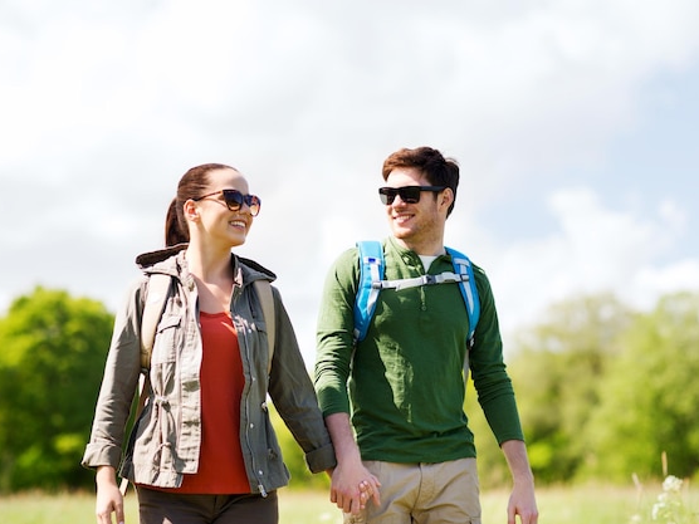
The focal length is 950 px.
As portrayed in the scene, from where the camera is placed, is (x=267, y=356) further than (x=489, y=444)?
No

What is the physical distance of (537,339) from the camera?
51.5 m

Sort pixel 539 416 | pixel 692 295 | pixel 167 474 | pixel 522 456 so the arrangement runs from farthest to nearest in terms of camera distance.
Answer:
1. pixel 539 416
2. pixel 692 295
3. pixel 522 456
4. pixel 167 474

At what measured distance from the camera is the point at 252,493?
4350mm

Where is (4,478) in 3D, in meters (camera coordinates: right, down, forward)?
(-15.66, 9.81, 42.96)

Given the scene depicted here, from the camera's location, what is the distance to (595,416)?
46873mm

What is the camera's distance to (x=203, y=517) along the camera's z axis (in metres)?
4.35

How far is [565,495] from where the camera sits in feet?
54.4

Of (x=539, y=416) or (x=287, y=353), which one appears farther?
(x=539, y=416)

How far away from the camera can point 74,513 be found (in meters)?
14.5

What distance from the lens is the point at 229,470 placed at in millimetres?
4347

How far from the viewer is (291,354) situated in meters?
4.79

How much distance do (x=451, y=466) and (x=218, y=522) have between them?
1.32 metres

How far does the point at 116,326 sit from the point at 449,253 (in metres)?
1.92

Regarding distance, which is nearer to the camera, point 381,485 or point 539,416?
point 381,485

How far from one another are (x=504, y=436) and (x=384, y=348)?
94 centimetres

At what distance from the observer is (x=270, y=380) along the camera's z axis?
4787 mm

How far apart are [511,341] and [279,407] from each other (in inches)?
1924

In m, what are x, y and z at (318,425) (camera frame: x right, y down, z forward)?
(-0.15, 0.82, 4.72)

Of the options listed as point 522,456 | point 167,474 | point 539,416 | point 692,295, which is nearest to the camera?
point 167,474

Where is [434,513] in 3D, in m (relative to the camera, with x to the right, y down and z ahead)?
(0.45, 1.33, 4.99)

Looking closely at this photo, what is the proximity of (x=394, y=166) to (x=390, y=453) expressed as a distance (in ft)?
5.25

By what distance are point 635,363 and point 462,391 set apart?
4123 centimetres
